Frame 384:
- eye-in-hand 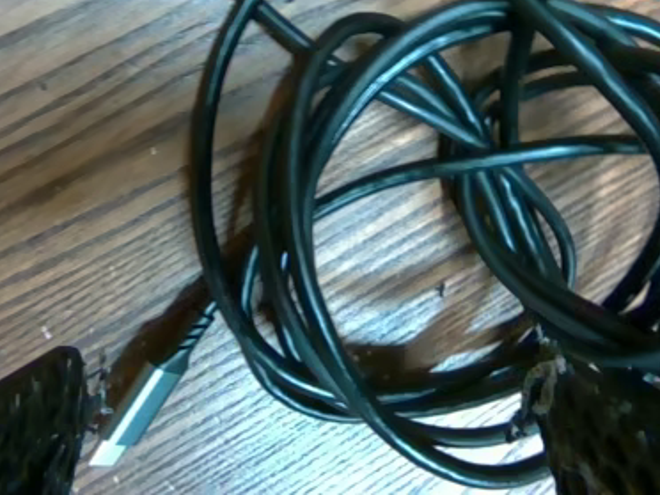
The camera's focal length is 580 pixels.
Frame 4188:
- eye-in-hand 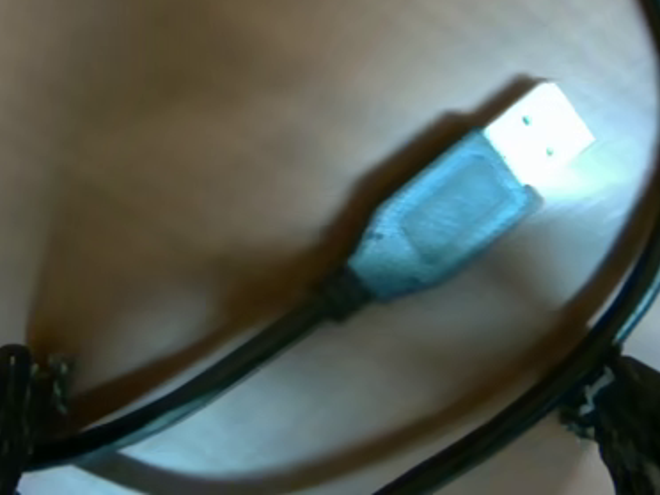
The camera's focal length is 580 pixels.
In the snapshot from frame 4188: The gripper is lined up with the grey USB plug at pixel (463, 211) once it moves 2.4 centimetres to the right and 2.6 centimetres up.
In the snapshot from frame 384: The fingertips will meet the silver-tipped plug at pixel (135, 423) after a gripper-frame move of 4.2 centimetres to the left, 3.8 centimetres down and 2.4 centimetres forward.
